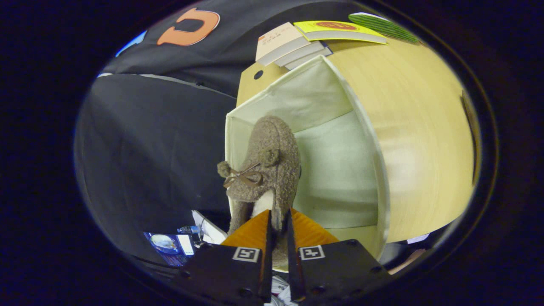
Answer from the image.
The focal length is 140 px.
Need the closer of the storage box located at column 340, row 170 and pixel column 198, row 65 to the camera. the storage box located at column 340, row 170
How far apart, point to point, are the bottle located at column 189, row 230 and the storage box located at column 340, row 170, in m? around 0.926 m
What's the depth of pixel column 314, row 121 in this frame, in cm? around 28.8 cm
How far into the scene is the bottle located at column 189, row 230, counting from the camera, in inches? around 25.2 in
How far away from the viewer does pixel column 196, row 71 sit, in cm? around 61.7 cm
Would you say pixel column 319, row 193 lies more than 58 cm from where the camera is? no
